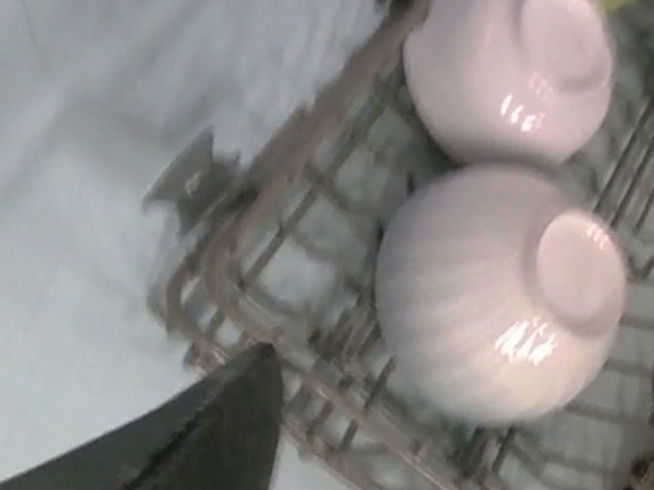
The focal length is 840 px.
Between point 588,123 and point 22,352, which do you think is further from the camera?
point 588,123

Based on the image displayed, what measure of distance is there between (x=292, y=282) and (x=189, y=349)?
5.1 cm

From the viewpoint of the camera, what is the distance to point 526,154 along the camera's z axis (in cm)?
37.4

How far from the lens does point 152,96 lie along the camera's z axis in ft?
1.146

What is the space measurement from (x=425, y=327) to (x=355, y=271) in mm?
51

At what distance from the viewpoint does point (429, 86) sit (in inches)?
14.66

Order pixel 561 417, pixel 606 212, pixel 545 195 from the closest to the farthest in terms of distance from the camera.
1. pixel 545 195
2. pixel 561 417
3. pixel 606 212

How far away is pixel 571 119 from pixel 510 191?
57mm

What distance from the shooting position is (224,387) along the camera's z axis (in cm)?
12.3

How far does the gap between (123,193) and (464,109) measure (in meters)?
0.145

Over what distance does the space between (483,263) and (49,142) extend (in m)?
0.167

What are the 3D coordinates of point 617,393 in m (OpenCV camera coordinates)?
(0.154, 0.079, 0.424)

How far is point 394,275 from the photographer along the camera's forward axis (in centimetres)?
34.6

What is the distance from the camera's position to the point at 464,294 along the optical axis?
325mm

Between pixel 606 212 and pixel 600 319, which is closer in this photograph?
pixel 600 319

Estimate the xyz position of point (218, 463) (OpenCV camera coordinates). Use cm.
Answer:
(-1.3, 2.8, 10.9)

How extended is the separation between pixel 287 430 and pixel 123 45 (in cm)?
16.5

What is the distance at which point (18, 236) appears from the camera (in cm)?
31.8

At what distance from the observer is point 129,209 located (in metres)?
0.336

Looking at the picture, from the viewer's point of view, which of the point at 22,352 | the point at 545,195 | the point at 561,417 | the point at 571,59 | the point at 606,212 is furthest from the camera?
the point at 606,212

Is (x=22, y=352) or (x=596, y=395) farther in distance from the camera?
(x=596, y=395)

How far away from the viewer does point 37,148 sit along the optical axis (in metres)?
0.326

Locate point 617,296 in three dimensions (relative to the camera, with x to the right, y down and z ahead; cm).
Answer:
(12.2, 2.2, 33.6)
